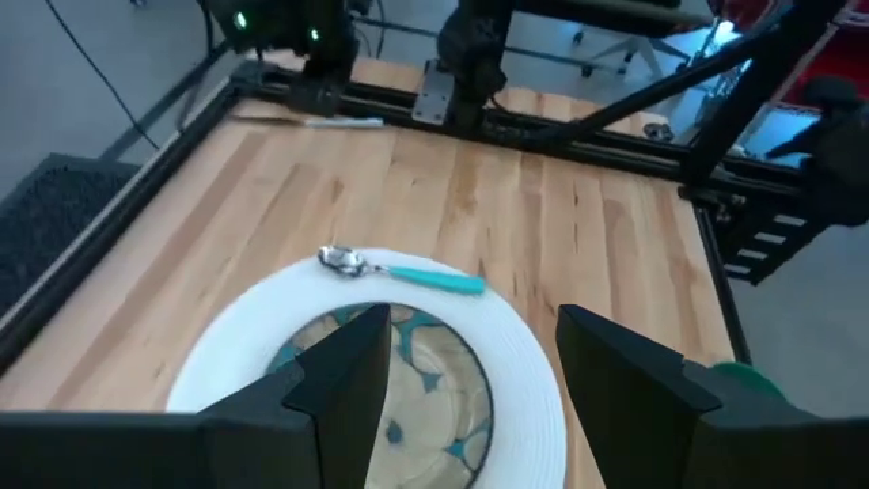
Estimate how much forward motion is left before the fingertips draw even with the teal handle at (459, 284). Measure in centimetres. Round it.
About 37 centimetres
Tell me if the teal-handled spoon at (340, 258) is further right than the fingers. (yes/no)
No
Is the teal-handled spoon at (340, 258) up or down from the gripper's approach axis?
Down
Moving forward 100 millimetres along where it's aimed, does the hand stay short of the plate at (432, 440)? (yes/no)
Yes
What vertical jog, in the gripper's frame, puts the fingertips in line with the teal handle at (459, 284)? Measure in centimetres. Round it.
16 centimetres down
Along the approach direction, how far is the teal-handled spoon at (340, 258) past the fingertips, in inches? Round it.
About 15 inches
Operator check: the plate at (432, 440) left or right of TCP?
Left
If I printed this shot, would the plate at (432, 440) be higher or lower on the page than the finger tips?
Lower
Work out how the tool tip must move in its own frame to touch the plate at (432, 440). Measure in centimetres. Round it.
2 centimetres left / 24 centimetres down / 22 centimetres forward
